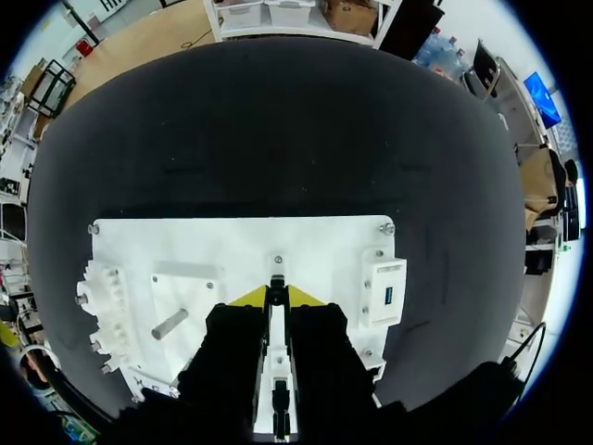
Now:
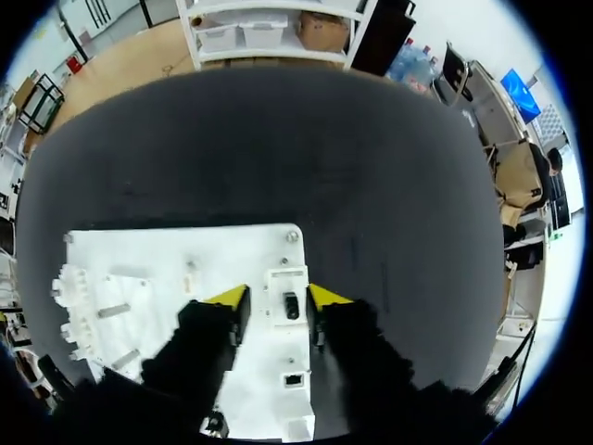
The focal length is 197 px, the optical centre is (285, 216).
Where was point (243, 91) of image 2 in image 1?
[315, 64]
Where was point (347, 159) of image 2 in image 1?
[424, 153]
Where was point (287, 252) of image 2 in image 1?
[383, 245]
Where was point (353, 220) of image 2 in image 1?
[430, 213]
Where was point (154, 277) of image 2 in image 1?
[222, 277]
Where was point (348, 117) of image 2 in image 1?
[420, 109]
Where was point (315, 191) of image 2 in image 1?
[401, 182]
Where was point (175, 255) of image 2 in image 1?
[248, 249]
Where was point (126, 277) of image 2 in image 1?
[182, 277]
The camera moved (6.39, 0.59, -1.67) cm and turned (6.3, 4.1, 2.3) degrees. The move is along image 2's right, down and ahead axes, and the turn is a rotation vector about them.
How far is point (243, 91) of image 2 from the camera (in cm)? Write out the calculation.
Match in image 1: (315, 64)
Lens distortion: too large to triangulate
Estimated depth ≈ 19.5 cm
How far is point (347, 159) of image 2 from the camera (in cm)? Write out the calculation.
Match in image 1: (424, 153)
Lens distortion: too large to triangulate
Estimated depth ≈ 18.7 cm
